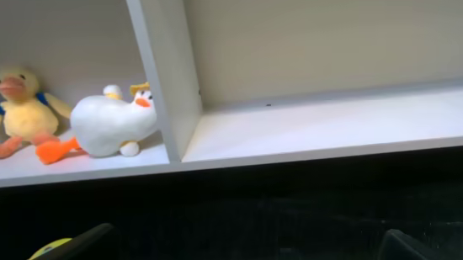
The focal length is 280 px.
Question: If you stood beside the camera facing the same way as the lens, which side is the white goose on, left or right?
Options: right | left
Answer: left

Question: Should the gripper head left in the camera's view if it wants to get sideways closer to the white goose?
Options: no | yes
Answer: yes

